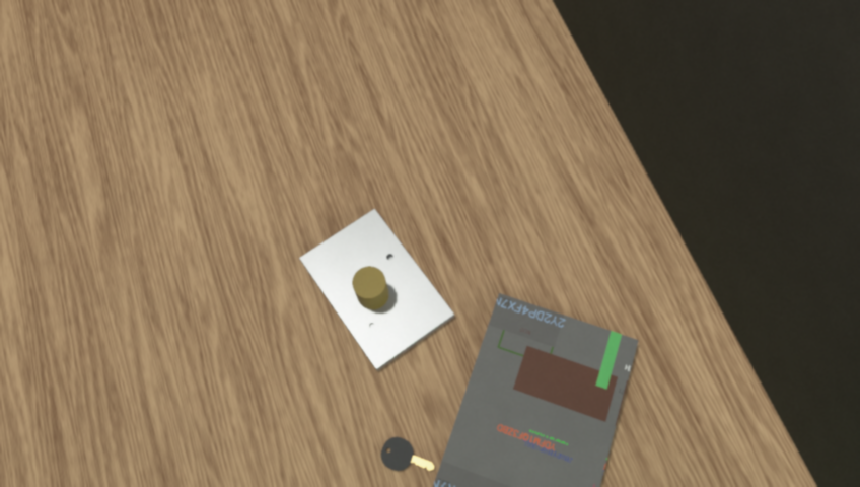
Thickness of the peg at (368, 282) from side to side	0.03 m
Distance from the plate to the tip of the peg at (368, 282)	0.04 m
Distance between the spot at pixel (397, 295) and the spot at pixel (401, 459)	0.14 m
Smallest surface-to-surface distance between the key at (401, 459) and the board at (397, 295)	0.06 m
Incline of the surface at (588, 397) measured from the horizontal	0 deg
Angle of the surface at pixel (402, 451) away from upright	90 deg
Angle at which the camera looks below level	69 deg
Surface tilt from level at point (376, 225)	0 deg
